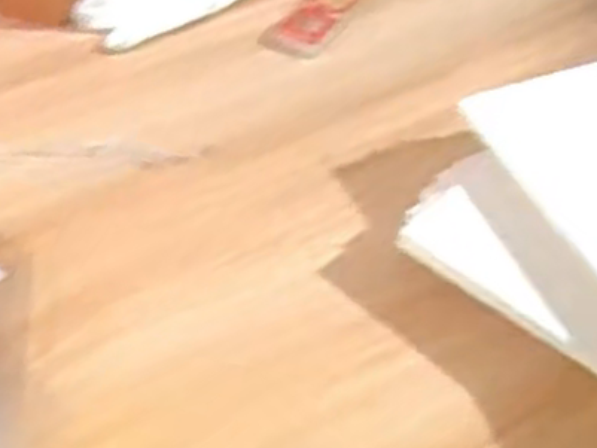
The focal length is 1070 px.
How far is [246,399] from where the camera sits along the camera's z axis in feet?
2.023

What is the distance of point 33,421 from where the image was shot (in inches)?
23.27

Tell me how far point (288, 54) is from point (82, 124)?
168mm

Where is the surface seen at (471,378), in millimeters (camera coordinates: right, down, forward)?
(101, 91, 639)

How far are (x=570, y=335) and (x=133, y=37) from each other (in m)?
0.400

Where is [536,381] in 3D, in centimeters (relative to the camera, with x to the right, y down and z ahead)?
(13.7, 9.2, 63.1)

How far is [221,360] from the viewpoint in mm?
632

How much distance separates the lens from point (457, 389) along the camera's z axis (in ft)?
2.048

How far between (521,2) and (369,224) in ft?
0.975

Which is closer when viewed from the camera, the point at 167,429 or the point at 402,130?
the point at 167,429

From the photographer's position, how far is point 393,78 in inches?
31.72

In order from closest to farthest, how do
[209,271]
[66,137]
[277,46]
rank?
1. [209,271]
2. [66,137]
3. [277,46]

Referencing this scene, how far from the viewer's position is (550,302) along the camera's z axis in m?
0.626

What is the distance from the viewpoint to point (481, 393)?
632 millimetres

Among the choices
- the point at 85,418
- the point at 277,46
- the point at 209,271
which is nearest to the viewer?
the point at 85,418

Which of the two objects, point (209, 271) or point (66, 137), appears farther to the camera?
point (66, 137)

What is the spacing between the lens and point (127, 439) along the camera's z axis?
589 millimetres

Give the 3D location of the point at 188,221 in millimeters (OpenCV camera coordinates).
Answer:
(-73, -2, 698)

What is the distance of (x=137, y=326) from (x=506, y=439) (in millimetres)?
223

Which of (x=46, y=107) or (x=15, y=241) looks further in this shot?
(x=46, y=107)

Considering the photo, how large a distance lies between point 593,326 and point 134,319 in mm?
264

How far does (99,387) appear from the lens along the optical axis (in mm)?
608

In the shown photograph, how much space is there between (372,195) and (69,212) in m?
0.204
